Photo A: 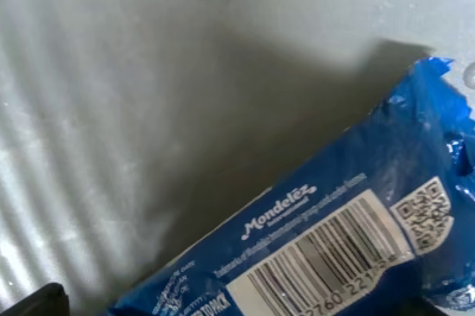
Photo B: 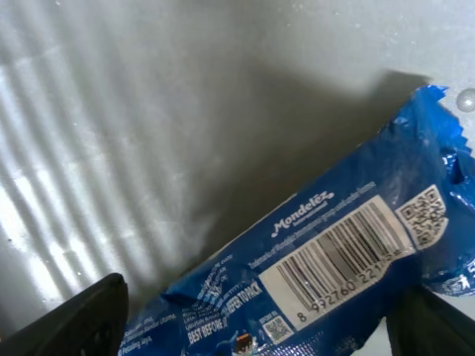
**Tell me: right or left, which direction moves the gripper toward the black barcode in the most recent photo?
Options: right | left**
right

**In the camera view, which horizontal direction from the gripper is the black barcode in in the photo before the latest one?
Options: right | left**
right

